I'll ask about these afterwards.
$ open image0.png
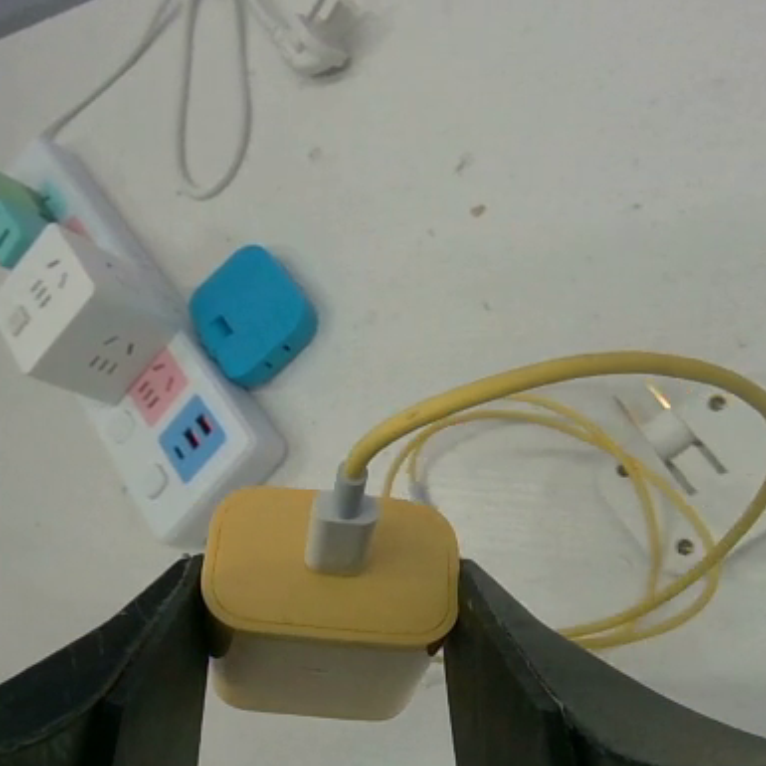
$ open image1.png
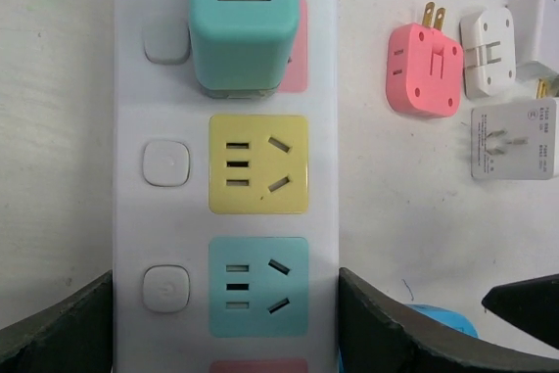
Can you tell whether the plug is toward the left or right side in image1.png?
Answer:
right
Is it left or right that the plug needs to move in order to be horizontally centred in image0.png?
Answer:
right
